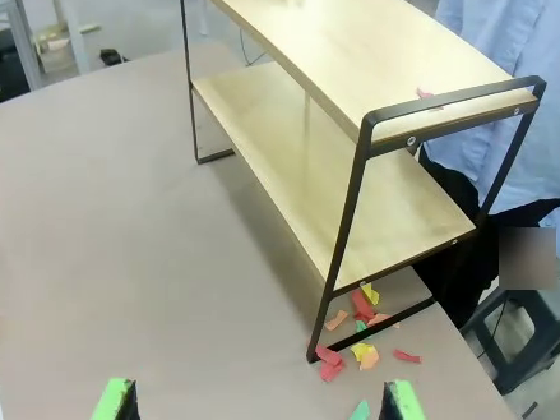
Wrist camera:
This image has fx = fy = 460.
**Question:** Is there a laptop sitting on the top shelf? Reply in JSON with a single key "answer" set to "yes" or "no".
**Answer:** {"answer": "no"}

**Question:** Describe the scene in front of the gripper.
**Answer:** A two-tier shelf with pale wooden boards and a dark metal frame stands on a light tabletop, with small colourful scraps scattered around its near end. Someone in a light blue top is behind the shelf on the right. The green-tipped fingers of the gripper show at the bottom edge.

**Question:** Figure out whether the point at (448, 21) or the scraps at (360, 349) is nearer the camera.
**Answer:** scraps at (360, 349)

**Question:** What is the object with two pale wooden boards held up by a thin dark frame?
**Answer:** It is a small two-tier shelf.

